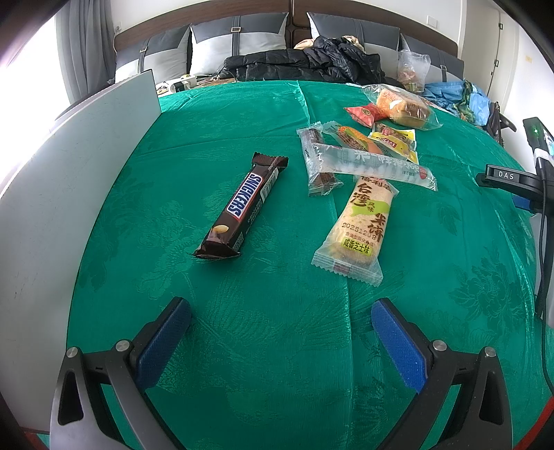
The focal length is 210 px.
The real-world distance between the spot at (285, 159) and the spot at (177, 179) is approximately 10.5 cm.
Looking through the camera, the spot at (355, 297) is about 11.6 cm away.
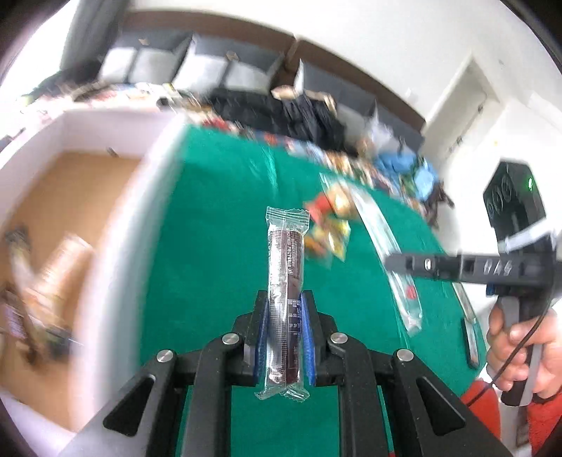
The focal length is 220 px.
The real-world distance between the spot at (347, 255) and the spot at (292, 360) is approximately 31.5 cm.
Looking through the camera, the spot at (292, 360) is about 10.1 cm away.
